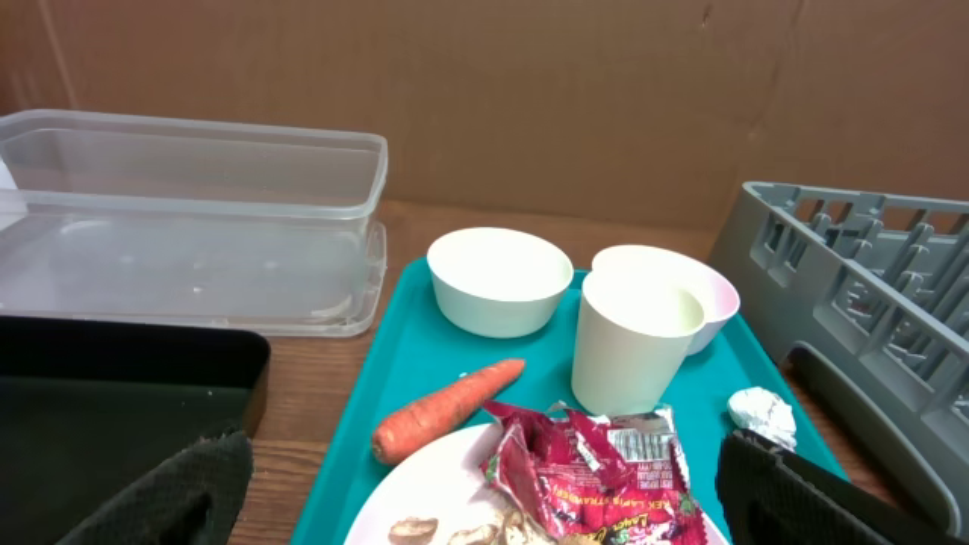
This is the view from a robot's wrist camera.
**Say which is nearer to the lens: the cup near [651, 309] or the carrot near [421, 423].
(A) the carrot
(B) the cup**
A

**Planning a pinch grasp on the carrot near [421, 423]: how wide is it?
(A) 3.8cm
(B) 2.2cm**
B

